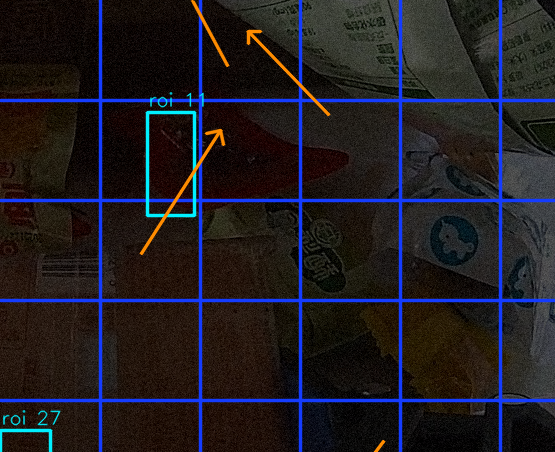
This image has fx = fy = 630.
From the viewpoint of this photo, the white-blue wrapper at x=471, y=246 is 19 centimeters away.
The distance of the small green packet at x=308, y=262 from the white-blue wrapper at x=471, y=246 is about 5 centimeters.
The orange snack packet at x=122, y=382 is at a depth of 12 centimeters.
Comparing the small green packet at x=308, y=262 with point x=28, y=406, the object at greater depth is the small green packet at x=308, y=262.
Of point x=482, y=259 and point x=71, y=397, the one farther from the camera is point x=482, y=259.
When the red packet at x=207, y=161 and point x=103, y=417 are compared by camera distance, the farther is the red packet at x=207, y=161.
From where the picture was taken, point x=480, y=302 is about 20 centimeters away.
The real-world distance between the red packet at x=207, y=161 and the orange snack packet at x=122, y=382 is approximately 11 centimeters.
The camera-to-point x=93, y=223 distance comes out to 21 centimeters.
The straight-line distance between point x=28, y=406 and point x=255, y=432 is 4 centimeters.
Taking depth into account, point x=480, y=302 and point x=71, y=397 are 14 centimeters apart.
